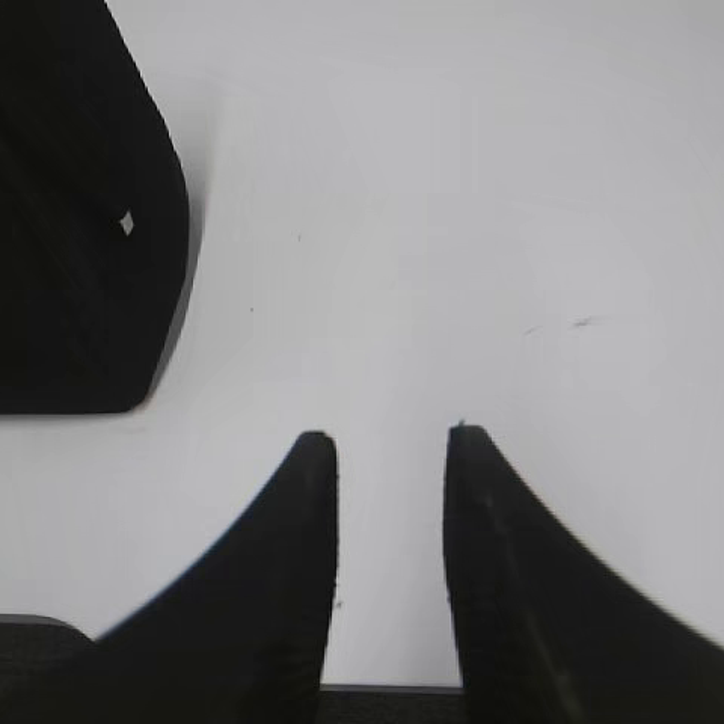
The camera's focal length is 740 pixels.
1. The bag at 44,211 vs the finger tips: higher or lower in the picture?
Higher.
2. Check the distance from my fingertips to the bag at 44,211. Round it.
9 inches.
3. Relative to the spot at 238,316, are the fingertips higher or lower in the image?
Lower.
